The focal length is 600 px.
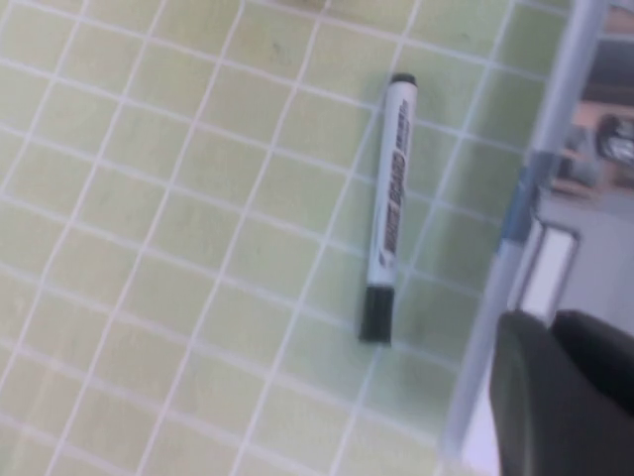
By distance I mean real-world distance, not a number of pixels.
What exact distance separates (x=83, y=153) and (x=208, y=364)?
0.478 ft

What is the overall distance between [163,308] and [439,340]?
0.150 metres

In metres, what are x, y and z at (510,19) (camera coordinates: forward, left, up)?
(0.322, -0.107, 0.120)

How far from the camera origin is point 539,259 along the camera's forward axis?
0.806ft

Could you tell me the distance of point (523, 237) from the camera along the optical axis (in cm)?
25.2

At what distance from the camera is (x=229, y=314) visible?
1.069ft

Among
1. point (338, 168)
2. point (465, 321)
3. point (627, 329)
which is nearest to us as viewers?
point (627, 329)

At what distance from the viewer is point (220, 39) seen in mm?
350

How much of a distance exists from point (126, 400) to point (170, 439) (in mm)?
33

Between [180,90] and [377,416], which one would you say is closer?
[377,416]

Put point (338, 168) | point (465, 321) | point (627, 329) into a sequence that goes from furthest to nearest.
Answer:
1. point (338, 168)
2. point (465, 321)
3. point (627, 329)

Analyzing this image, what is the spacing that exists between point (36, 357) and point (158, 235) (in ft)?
0.320

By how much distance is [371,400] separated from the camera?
1.006 ft

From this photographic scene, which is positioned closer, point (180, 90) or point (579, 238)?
point (579, 238)

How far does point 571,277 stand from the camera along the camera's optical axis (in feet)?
0.797

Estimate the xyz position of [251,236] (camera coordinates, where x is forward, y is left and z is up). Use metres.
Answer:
(0.330, 0.032, 0.005)

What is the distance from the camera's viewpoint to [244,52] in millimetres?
346

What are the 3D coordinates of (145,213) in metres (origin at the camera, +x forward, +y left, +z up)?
(0.343, 0.094, 0.018)

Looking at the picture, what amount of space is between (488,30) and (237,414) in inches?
9.62

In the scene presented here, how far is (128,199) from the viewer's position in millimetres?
346

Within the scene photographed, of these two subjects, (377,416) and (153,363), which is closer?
(377,416)

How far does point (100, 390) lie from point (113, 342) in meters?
0.027

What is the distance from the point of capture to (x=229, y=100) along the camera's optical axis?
1.127 ft
